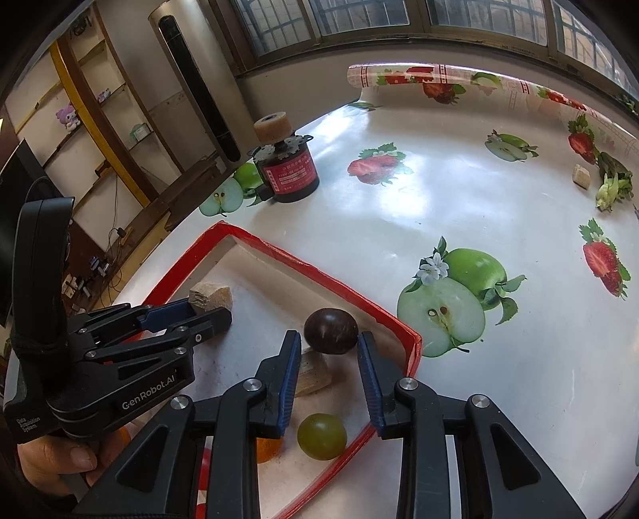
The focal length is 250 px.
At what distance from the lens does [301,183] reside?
0.775 ft

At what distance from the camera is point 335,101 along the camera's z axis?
1.202 meters

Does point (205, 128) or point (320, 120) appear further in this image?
point (205, 128)

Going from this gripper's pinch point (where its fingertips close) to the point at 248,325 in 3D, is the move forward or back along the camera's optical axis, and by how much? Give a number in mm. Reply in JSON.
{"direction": "forward", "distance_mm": 44}

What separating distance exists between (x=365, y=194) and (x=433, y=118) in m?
0.219

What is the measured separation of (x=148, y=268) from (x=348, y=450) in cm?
26.6

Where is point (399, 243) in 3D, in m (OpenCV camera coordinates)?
(0.057, -0.024, 0.183)

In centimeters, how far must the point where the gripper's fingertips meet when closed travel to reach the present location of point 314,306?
4.2

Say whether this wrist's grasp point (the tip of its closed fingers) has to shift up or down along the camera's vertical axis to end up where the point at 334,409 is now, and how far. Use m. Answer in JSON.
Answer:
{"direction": "down", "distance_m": 0.041}

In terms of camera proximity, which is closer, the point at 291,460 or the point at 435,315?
the point at 291,460

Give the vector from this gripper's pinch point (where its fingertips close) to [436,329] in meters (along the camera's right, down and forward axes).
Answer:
(0.067, -0.003, 0.009)

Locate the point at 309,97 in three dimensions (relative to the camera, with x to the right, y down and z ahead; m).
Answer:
(-0.104, -1.130, 1.269)

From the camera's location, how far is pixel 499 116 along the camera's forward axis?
0.834 ft

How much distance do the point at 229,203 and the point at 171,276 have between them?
0.116m

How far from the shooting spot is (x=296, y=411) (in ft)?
0.425

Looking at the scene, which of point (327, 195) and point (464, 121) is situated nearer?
point (327, 195)

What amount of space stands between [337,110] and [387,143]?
0.150m

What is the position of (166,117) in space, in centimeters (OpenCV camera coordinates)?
(-124.1, -122.3, 131.9)

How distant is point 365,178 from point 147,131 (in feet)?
6.068

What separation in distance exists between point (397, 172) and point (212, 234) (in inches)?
7.70

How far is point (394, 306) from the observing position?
15.6 cm

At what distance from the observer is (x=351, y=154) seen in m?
0.279

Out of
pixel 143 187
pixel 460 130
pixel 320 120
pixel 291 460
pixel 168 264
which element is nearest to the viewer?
pixel 291 460

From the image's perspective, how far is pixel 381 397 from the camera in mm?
71

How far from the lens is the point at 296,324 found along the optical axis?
163 mm

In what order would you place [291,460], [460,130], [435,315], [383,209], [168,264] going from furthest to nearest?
[460,130] → [168,264] → [383,209] → [435,315] → [291,460]

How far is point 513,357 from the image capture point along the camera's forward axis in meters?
0.111
